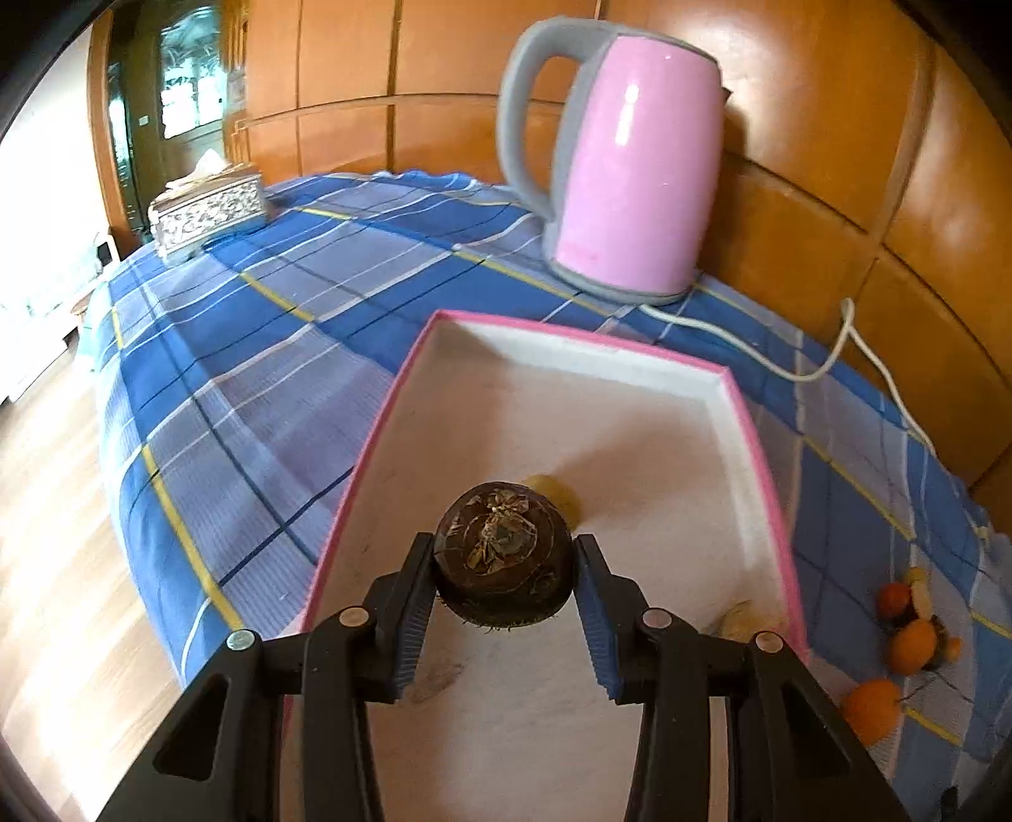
The breadth of the round dark brown fruit is about 1.6 inches.
Given the round dark brown fruit and the tissue box, the farther one from the lens is the tissue box.
The scene depth at the pink kettle is 9.0 inches.
